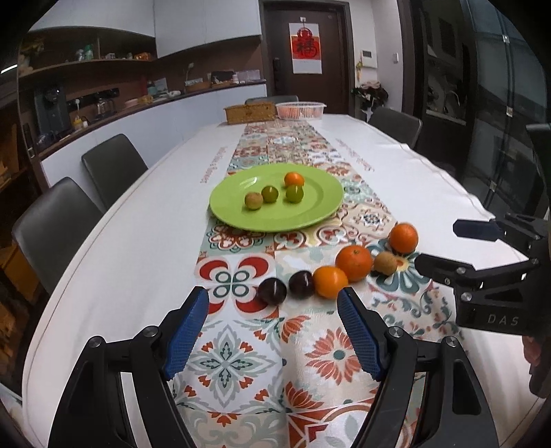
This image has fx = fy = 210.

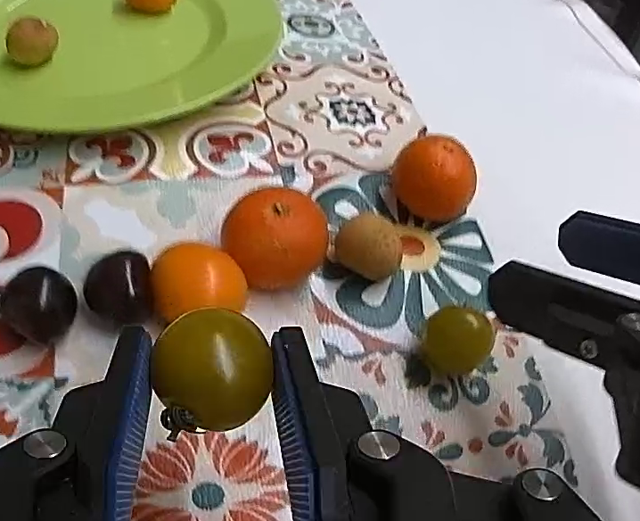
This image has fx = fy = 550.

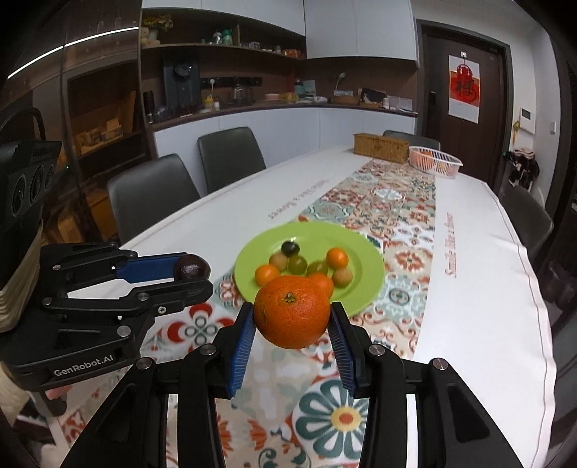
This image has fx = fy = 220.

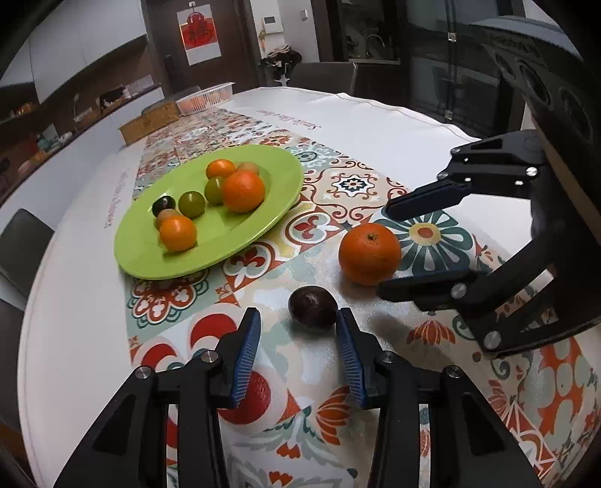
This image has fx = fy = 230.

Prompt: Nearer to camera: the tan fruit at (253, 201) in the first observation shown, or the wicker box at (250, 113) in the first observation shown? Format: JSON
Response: {"estimate": "tan fruit"}

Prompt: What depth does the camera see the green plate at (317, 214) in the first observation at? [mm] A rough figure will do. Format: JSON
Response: {"estimate_mm": 283}

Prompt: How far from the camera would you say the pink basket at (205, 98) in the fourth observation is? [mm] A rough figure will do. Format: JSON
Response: {"estimate_mm": 700}

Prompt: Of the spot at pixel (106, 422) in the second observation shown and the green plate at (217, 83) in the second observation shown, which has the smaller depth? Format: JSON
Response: {"estimate": "spot at pixel (106, 422) in the second observation shown"}

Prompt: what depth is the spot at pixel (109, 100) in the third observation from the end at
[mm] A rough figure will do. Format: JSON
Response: {"estimate_mm": 240}

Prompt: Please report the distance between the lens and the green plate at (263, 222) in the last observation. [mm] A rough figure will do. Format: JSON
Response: {"estimate_mm": 173}

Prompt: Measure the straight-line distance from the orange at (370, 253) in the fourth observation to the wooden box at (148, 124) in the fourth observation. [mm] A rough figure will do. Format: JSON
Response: {"estimate_mm": 989}

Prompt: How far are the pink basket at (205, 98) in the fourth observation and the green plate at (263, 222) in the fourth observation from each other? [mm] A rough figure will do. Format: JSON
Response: {"estimate_mm": 857}

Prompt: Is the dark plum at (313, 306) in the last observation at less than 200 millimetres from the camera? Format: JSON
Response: {"estimate": true}

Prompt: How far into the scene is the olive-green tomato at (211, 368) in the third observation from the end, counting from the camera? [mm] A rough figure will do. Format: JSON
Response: {"estimate_mm": 109}

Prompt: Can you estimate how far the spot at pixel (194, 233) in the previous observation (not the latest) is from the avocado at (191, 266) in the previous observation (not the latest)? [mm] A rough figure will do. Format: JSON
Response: {"estimate_mm": 343}

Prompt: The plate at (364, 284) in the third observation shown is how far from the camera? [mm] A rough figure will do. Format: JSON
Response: {"estimate_mm": 284}

